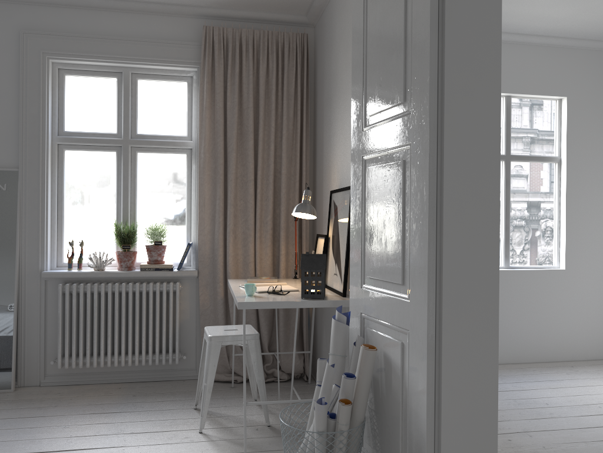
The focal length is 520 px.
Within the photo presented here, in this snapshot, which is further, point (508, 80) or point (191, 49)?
point (508, 80)

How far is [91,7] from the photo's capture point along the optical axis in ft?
12.5

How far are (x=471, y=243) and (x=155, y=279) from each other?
2.66 meters

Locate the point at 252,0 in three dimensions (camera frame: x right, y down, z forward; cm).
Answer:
(-35, -162, 378)

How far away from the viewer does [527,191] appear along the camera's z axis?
26.8 feet

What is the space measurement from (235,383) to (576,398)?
2.39m

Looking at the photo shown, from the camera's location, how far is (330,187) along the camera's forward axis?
11.8ft

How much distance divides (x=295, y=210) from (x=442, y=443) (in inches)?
69.6

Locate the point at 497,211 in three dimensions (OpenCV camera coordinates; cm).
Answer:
(72, -5, 193)

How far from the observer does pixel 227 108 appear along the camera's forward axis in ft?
12.8

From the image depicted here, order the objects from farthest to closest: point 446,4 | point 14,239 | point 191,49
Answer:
point 191,49 > point 14,239 > point 446,4

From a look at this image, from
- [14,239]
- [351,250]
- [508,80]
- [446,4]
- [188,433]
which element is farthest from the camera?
[508,80]

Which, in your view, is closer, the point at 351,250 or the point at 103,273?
the point at 351,250

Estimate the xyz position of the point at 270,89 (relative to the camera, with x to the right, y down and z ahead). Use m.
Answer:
(-0.24, -1.02, 3.98)

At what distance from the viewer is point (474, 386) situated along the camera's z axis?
6.29ft

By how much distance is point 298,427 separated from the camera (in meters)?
3.02

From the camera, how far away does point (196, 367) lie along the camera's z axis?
3955mm

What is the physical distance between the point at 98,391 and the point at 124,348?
328 millimetres

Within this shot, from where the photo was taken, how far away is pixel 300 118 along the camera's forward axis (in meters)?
4.05

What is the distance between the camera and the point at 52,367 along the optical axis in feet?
12.4

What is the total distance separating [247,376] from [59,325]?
1.37 metres

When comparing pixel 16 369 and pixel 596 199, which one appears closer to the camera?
pixel 16 369

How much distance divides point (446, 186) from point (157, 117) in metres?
2.78
